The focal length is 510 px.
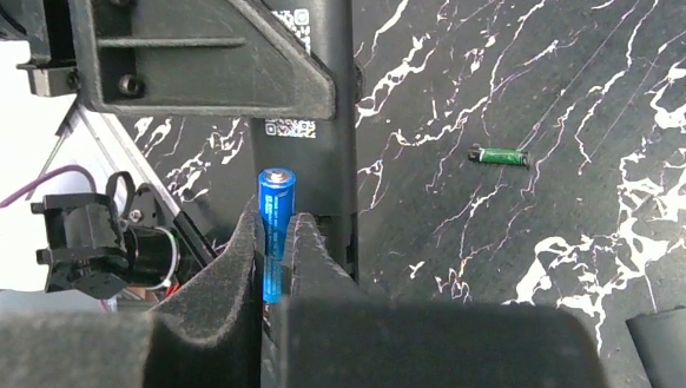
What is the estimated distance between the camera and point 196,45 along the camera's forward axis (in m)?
0.16

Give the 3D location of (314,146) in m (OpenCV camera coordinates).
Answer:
(-0.010, -0.015, 0.166)

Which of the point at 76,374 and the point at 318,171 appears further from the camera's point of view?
the point at 318,171

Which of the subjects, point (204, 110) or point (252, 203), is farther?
point (252, 203)

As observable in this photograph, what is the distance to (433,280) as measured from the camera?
39.2 cm

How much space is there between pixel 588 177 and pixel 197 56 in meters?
0.28

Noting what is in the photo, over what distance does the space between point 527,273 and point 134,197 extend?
438mm

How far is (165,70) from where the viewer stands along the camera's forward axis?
0.544ft

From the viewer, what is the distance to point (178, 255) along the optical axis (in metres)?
0.52

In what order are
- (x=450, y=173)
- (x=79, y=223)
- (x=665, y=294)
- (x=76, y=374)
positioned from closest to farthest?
(x=76, y=374) < (x=665, y=294) < (x=450, y=173) < (x=79, y=223)

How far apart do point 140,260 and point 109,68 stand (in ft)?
1.16

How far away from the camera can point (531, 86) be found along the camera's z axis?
0.38 metres

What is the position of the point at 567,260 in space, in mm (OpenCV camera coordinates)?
(146, 43, 347)

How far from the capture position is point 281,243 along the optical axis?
14.1 centimetres

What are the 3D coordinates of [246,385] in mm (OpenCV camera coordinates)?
(-16, 32, 86)

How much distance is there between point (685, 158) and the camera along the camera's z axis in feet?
1.06

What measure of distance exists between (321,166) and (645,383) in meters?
0.26

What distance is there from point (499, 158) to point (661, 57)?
0.12 m

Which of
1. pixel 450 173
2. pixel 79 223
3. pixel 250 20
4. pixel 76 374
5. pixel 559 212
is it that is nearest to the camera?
pixel 76 374

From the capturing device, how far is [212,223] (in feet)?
1.72

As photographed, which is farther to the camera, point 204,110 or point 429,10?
point 429,10

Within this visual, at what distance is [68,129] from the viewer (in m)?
0.71

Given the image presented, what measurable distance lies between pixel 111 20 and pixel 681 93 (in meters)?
0.33
